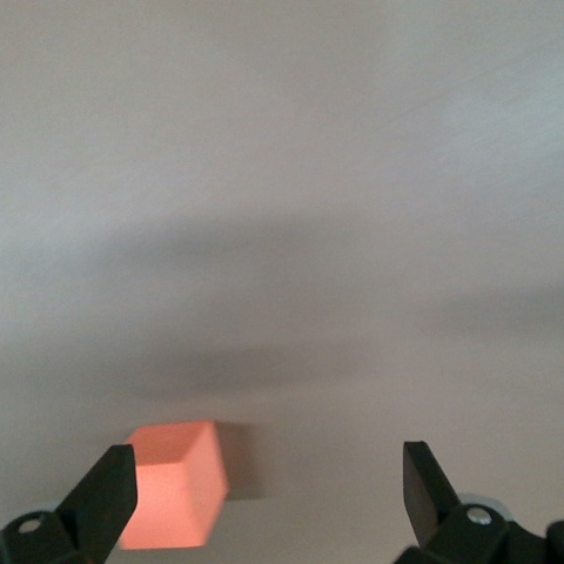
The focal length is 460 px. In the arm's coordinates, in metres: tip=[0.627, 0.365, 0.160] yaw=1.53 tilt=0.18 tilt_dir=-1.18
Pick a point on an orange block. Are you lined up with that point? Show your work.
Orange block: pixel (181, 476)
Where the gripper would land: (318, 327)
Gap right in the picture ≈ -0.079 m
Gap up in the picture ≈ -0.079 m
Picture right, in the arm's axes = (cos(yaw), sin(yaw)) = (cos(1.53), sin(1.53)) = (0.041, 0.999)
Picture up, in the arm's axes = (-sin(yaw), cos(yaw)) = (-0.999, 0.041)
Move = gap right × picture right + gap up × picture up = -0.079 × (0.041, 0.999) + (-0.079) × (-0.999, 0.041) = (0.076, -0.082) m
Goal = tip + move = (0.627, 0.365) + (0.076, -0.082) = (0.703, 0.283) m
Length of the move = √(0.076² + (-0.082)²) = 0.112 m
Lined up (within 0.02 m)? 0.112 ≥ 0.02, so no
